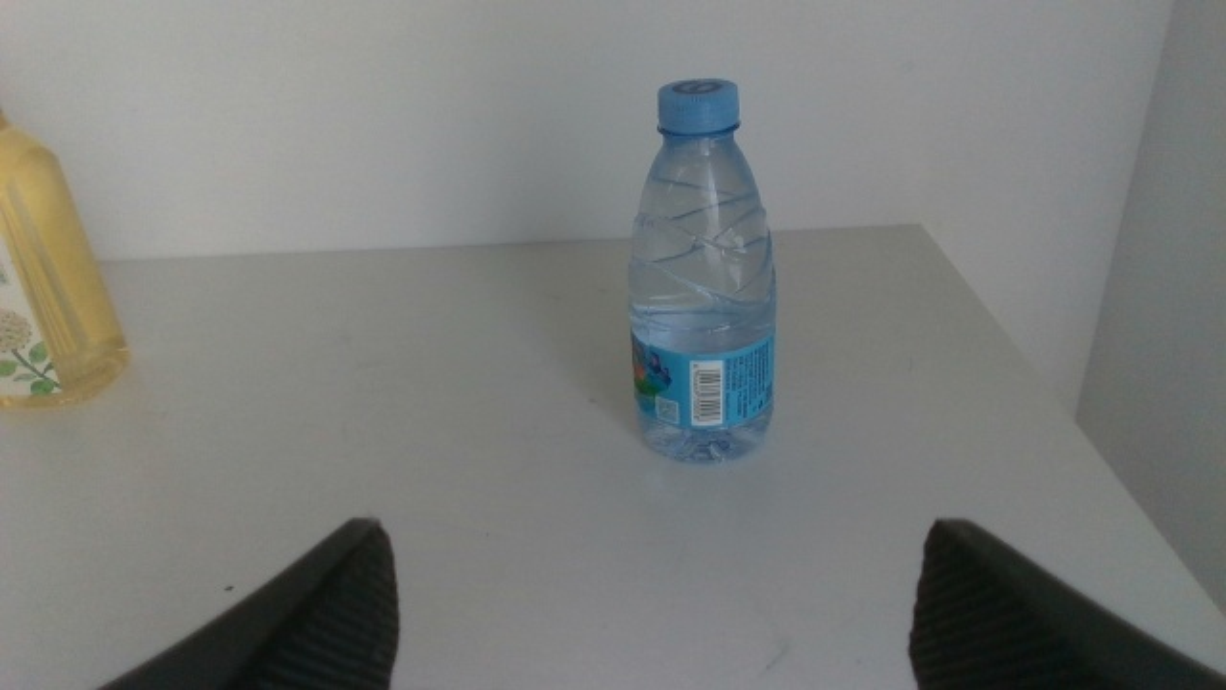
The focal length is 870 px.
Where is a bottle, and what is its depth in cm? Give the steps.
Position in the image: (700, 255)
Endpoints: (629, 271), (772, 271)
Apparent size = 772 - 629 = 143 px
Physical size ~ 6.1 cm
Depth = focal length * physical size / apparent size = 870 * 6.1 / 143 = 37.1 cm
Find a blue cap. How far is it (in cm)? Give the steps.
Position in the image: (700, 104)
Endpoints: (658, 107), (738, 107)
Apparent size = 738 - 658 = 80 px
Physical size ~ 3.0 cm
Depth = focal length * physical size / apparent size = 870 * 3.0 / 80 = 32.6 cm
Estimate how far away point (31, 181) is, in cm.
43.6
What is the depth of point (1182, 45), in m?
0.53
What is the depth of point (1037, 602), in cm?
9.0
